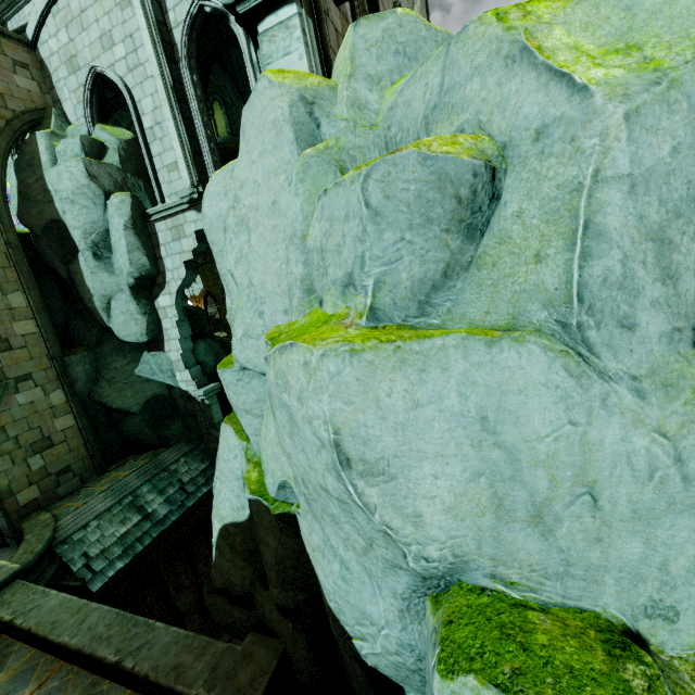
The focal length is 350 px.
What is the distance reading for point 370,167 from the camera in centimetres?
229

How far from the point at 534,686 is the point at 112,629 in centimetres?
762

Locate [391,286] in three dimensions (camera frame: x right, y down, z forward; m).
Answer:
(0.31, -0.43, 2.46)

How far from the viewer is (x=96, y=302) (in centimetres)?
1210

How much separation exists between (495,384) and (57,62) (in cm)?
1750

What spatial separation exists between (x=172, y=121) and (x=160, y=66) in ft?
4.63

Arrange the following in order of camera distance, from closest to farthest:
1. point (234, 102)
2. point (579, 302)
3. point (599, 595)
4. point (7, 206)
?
point (579, 302), point (599, 595), point (7, 206), point (234, 102)

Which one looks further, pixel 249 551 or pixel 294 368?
pixel 249 551

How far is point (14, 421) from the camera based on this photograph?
34.4 feet

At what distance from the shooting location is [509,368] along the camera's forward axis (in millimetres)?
2012

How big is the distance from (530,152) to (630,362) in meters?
1.40

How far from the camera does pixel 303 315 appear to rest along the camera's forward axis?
378 centimetres

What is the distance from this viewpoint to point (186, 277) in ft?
39.7

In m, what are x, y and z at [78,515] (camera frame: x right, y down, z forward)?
(-7.98, 4.98, 10.31)

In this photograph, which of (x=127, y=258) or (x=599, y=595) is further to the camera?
(x=127, y=258)

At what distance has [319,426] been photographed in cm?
219

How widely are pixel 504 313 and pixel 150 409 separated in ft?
47.0

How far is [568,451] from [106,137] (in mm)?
15781

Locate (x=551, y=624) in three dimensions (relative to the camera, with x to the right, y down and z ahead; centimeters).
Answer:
(107, 145, 182)

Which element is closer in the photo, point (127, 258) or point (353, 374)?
point (353, 374)

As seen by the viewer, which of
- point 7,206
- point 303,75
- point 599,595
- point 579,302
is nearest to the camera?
point 579,302

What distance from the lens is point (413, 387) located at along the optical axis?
2.04 meters

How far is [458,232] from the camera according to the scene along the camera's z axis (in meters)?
2.37
